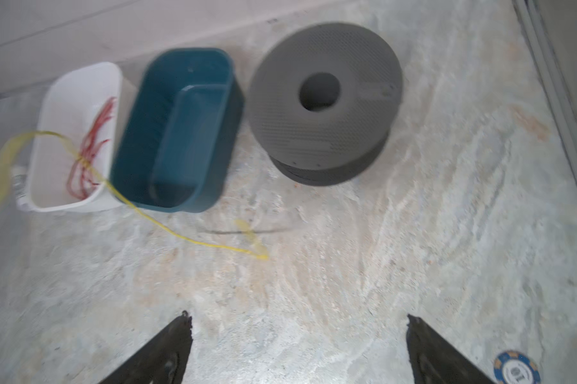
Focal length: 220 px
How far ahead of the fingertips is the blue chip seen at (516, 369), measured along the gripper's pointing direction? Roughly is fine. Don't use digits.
Seven centimetres.

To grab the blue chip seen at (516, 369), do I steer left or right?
Right.

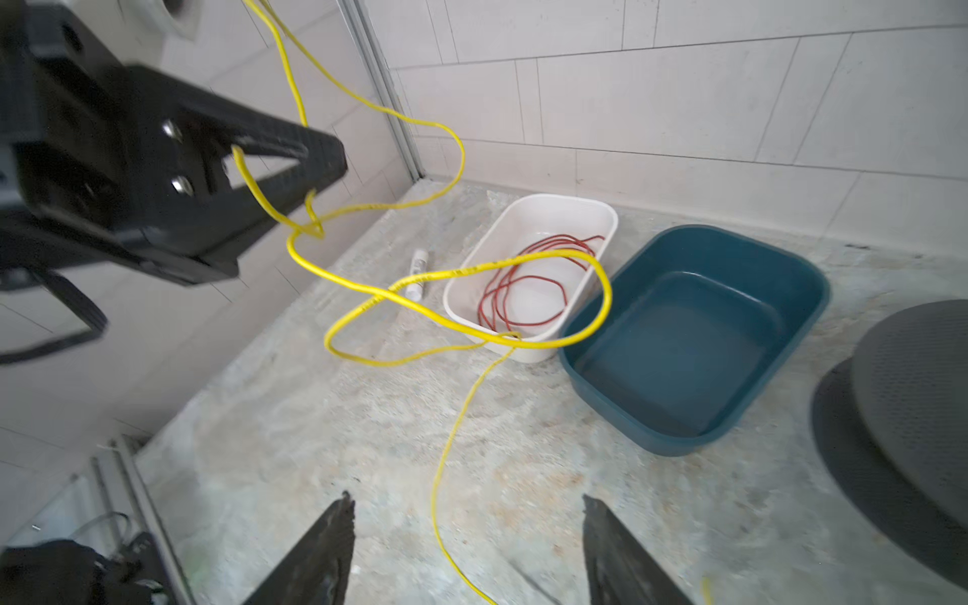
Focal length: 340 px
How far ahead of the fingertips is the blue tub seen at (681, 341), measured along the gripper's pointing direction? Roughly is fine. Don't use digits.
Twenty-eight centimetres.

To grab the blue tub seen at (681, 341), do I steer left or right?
Right.

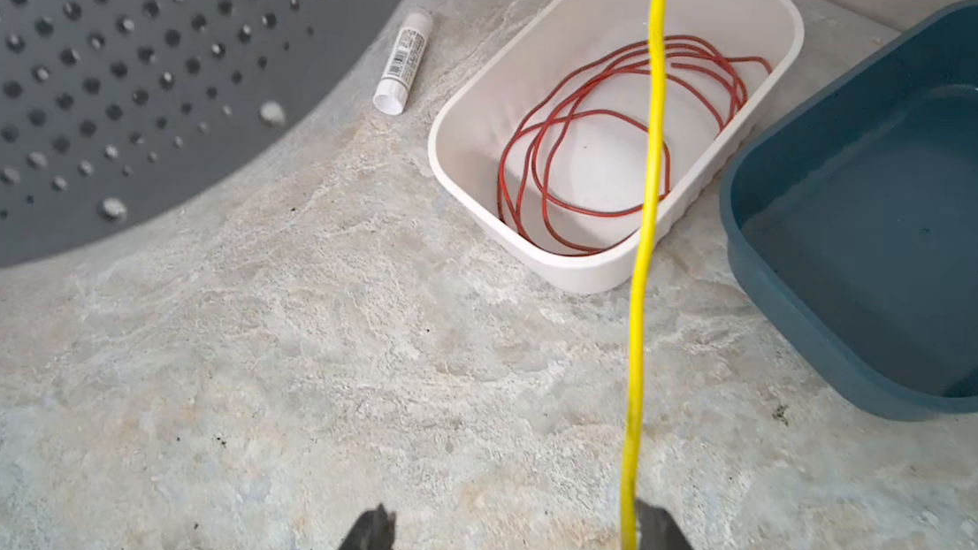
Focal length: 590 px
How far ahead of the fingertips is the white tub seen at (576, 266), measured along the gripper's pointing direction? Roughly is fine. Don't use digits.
Twenty-two centimetres.

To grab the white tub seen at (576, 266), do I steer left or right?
Right.

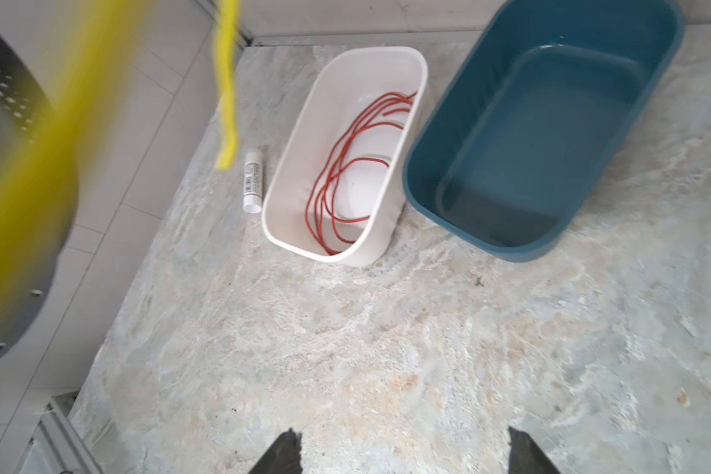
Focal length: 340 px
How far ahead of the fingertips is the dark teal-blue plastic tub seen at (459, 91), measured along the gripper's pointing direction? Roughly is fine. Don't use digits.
Thirty-two centimetres.

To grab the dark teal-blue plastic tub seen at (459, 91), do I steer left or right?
Right.

